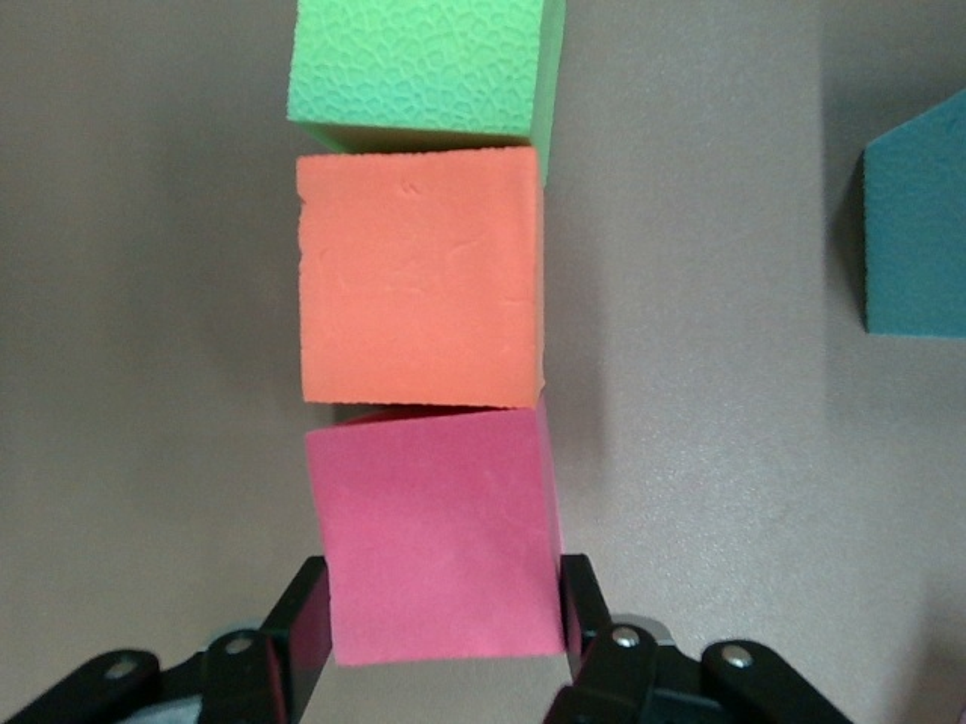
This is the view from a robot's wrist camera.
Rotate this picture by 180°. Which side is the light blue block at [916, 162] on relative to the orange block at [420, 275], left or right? left
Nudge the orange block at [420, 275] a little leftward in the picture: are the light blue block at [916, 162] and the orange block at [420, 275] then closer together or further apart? further apart
